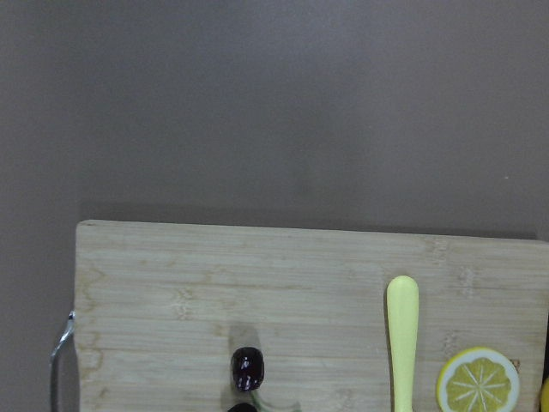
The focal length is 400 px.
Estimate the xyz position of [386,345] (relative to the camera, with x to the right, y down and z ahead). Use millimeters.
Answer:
(77, 98, 276)

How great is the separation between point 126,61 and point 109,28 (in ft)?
0.081

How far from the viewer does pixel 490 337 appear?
28.0 cm

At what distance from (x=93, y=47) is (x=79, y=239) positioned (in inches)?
5.19

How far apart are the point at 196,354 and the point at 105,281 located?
0.256 ft

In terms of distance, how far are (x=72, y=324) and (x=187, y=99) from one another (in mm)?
172

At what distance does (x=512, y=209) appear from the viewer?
0.292m

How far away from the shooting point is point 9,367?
0.281 m

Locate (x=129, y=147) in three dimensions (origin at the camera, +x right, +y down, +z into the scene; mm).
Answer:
(-102, -40, 277)

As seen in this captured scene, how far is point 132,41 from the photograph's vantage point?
0.896 feet

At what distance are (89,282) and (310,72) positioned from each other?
0.208 metres

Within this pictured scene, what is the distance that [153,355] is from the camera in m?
0.269

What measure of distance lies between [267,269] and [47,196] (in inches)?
6.34

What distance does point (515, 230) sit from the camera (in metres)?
0.293

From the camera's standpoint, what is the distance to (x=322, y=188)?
0.285 m

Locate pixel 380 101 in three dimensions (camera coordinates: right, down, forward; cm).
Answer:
(7.5, -7.4, 28.3)

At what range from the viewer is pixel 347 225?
28.7cm

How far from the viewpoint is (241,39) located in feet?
0.908
